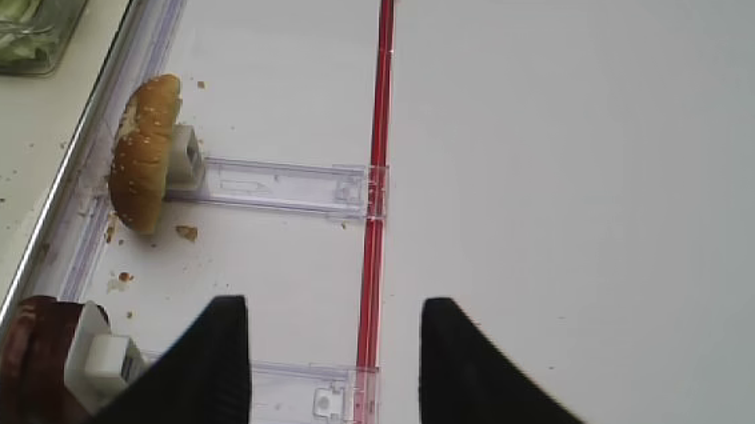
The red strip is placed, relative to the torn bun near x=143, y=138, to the right in this shot.
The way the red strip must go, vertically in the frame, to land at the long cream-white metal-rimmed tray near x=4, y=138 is up.
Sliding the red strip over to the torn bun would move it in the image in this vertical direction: up.
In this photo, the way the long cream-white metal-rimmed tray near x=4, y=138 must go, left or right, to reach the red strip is right.
